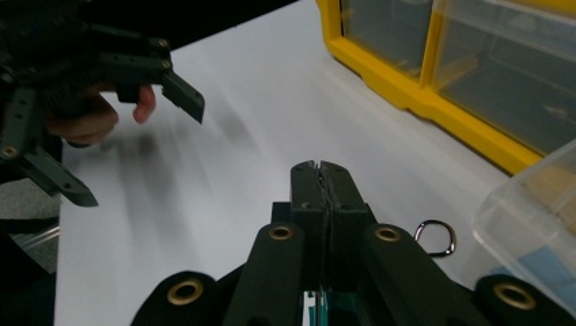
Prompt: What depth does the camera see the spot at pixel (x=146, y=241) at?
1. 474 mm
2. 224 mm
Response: 2

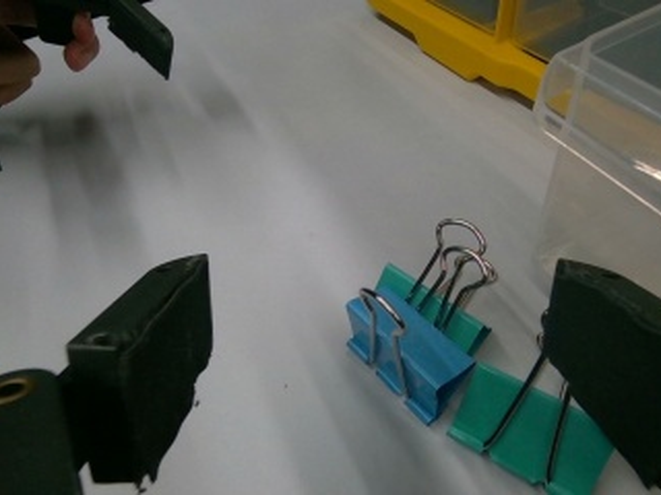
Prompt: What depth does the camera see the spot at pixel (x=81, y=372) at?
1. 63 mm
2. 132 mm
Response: 1

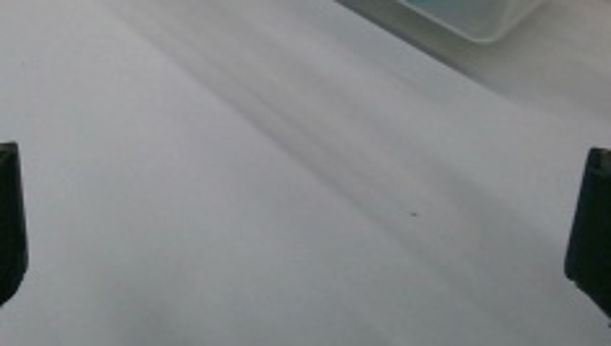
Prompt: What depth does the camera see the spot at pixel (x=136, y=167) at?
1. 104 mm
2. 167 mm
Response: 2

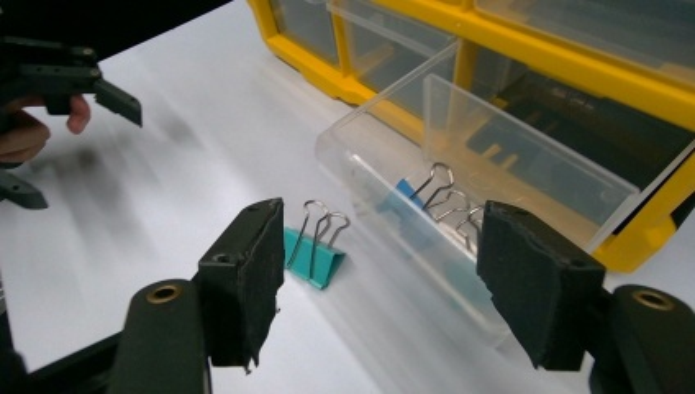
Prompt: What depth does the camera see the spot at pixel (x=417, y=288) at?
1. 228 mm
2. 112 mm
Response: 1

